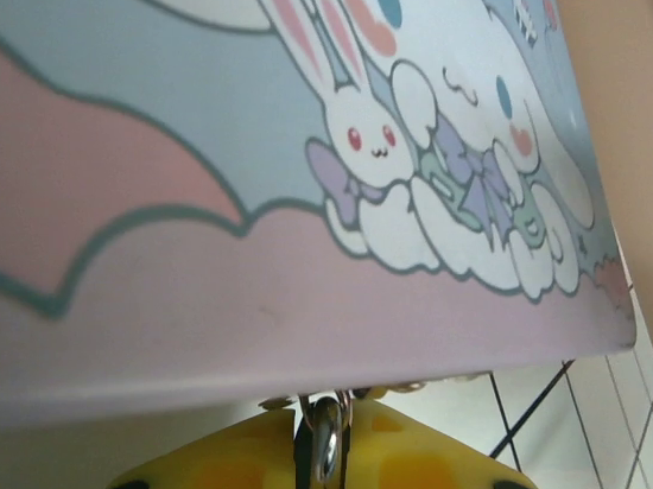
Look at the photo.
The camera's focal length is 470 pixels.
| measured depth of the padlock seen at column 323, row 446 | 7.0 centimetres |
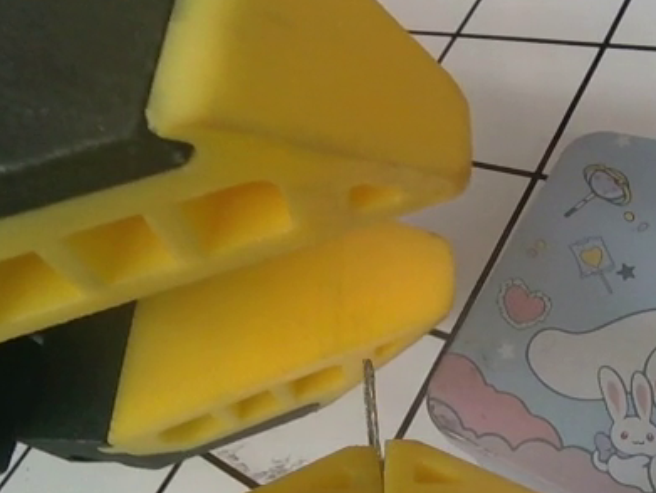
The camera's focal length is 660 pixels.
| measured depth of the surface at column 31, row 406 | 11.6 centimetres |
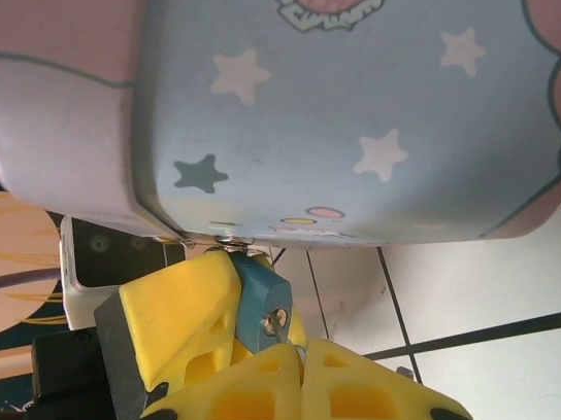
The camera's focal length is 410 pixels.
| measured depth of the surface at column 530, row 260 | 11.5 centimetres |
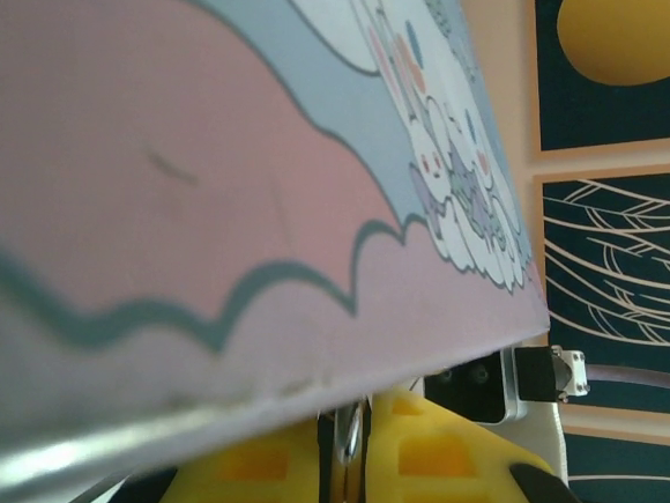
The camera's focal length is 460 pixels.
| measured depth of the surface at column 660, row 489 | 60.5 centimetres |
